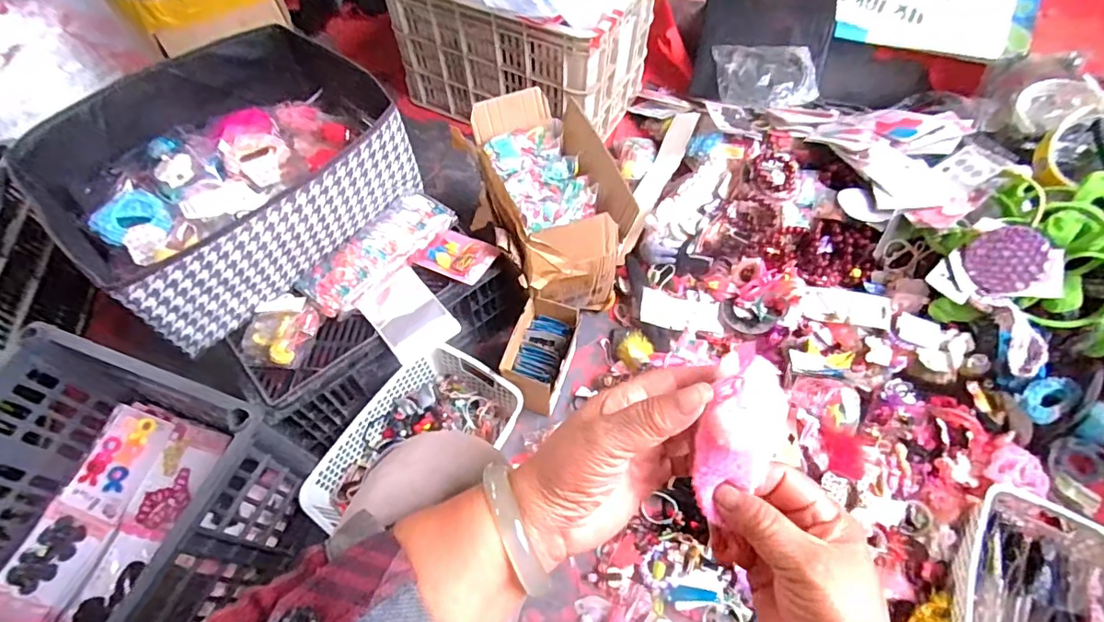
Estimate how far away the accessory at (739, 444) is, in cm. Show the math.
Edges: (769, 360), (707, 521)
True size ≈ 9.6 cm
Size in pixels = √((769 − 707)² + (521 − 360)²) = 173 px
Focal length ≈ 520 px
Distance from the camera = focal length × true size / size in pixels = 520 × 9.6 / 173 = 28.9 cm
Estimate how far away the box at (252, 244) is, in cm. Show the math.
Edges: (80, 271), (357, 65)
True size ≈ 48.4 cm
Size in pixels = √((357 − 80)² + (271 − 65)²) = 345 px
Distance from the camera = focal length × true size / size in pixels = 520 × 48.4 / 345 = 73.0 cm
